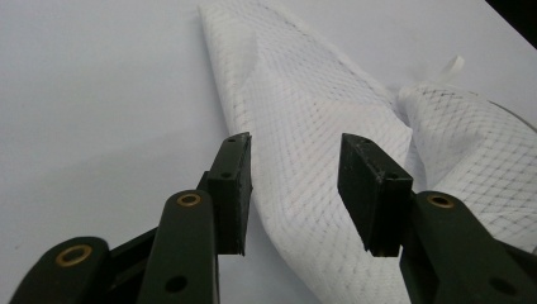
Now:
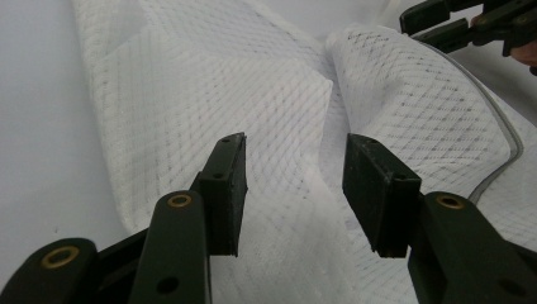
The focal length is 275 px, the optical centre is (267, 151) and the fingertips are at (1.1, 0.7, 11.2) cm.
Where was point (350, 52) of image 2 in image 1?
[426, 105]
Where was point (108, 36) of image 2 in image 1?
[241, 70]
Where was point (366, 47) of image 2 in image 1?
[442, 102]
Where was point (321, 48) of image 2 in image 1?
[393, 98]
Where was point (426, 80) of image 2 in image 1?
[504, 136]
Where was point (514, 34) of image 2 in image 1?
out of view
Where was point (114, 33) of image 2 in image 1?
[245, 69]
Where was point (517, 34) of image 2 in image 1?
out of view
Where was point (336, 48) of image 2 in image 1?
[410, 100]
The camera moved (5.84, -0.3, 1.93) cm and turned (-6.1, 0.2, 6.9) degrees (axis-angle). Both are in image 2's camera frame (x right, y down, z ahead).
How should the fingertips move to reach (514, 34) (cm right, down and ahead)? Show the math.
Match in image 1: out of view, so can't triangulate
Depth by eye ≈ 21.3 cm
Right of the camera ≈ 19.3 cm
Down from the camera ≈ -9.1 cm
Offset = (right, down, depth) − fingertips = (19.3, -9.1, 21.3) − (1.1, 0.7, 11.2) = (18.2, -9.8, 10.1) cm
Between the fingers? no
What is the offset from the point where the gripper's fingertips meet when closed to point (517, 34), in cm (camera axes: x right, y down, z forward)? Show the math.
Match in image 1: out of view, so can't triangulate
Depth by eye ≈ 21.1 cm
Right of the camera ≈ 19.4 cm
Down from the camera ≈ -9.0 cm
Offset = (right, down, depth) − fingertips = (19.4, -9.0, 21.1) − (1.1, 0.7, 11.2) = (18.3, -9.7, 9.9) cm
Between the fingers? no
